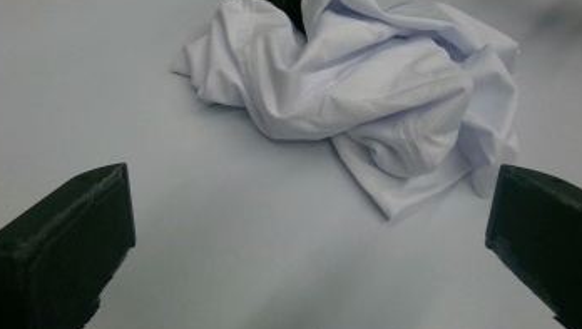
Estimate the distance between the camera and the spot at (323, 27). Roughly is fine. Answer in a sentence. It's 8 inches away.
Quick one: depth of the spot at (527, 107)? Roughly is fine. Answer in a sentence. The spot at (527, 107) sits about 10 inches away.
Estimate how far from the lens the spot at (102, 232) is. Roughly is fine. Tell me briefly. Close to 3 inches.
what is distance of the spot at (465, 124) to the camera
Roughly is fine. Answer in a sentence. The depth is 8 inches.
what is distance between the spot at (465, 124) and the spot at (102, 232)
Roughly is fine. Tell me briefly. 7 inches or so.
Does the spot at (465, 139) fall at a range of less than 4 inches from the camera? Write 1 for yes and 0 for no. 0
please estimate depth for the spot at (440, 42)
Roughly is fine. Tell me briefly. 9 inches from the camera.
